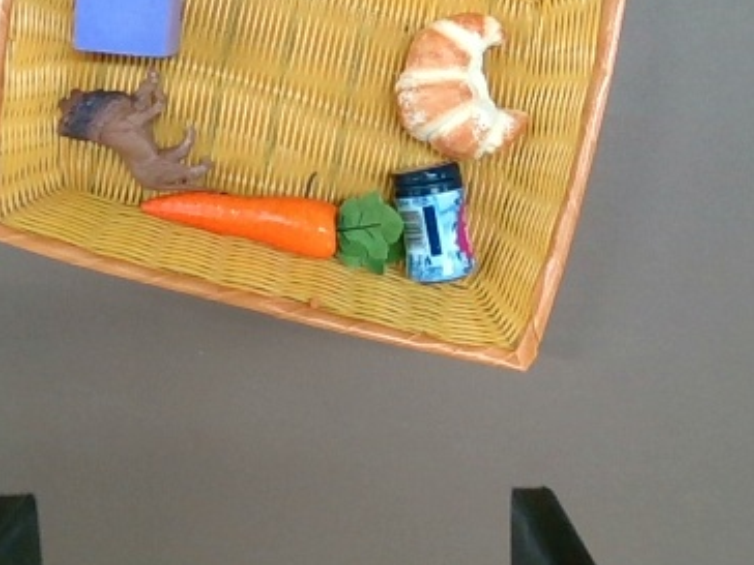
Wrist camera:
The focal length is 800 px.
The estimated width of the can is 4.2 centimetres.
At its longest, the can measures roughly 7.5 centimetres.
Looking through the camera, the orange carrot is about 55.5 centimetres away.
